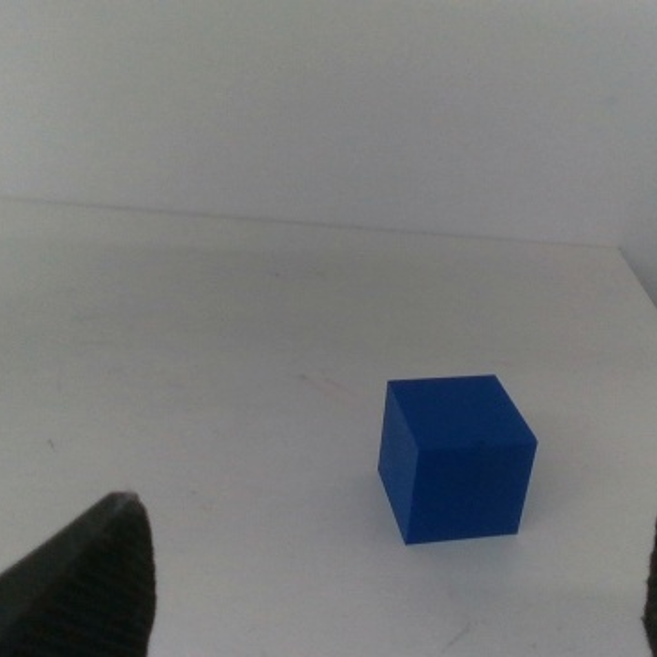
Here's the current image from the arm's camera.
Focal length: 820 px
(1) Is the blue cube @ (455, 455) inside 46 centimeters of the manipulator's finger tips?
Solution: yep
